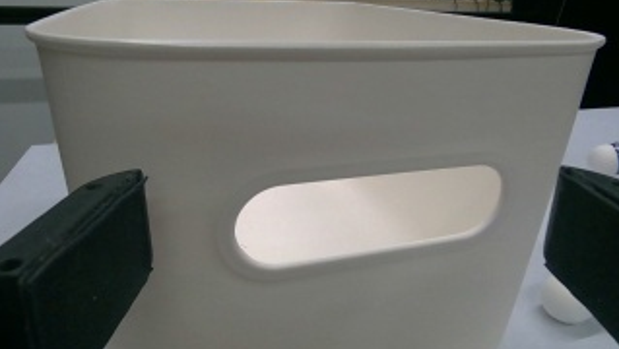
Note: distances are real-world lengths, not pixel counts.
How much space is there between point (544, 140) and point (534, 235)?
0.042m

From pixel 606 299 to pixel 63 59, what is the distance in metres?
0.124

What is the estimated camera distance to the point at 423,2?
143.6 centimetres

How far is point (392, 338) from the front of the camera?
15.3 centimetres

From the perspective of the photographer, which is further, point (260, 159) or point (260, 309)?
point (260, 309)

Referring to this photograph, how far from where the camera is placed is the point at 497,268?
155mm

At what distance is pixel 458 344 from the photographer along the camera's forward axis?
169 mm

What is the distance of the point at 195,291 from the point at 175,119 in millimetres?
51

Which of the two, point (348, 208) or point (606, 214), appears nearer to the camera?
point (606, 214)

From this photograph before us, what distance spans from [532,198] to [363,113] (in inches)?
3.05

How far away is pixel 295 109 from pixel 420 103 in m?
0.034

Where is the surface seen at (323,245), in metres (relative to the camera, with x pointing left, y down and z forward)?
(-0.008, 0.045, 0.271)

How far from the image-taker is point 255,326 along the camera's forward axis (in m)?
0.129

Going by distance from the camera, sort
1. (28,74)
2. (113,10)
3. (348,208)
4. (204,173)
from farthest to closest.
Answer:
1. (28,74)
2. (348,208)
3. (113,10)
4. (204,173)

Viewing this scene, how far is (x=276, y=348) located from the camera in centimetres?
13.6

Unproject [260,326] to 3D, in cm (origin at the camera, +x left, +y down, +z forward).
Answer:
(1.5, 4.6, 13.0)

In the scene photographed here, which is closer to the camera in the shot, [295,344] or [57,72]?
[57,72]

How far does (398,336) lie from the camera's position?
0.154 meters

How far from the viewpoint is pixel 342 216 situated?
11.98 inches

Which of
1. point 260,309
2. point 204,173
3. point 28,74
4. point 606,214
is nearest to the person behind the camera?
point 606,214

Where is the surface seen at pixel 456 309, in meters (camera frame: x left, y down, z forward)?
(-0.054, 0.050, 0.158)

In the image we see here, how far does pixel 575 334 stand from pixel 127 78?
24.3 centimetres

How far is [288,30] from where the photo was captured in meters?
0.342
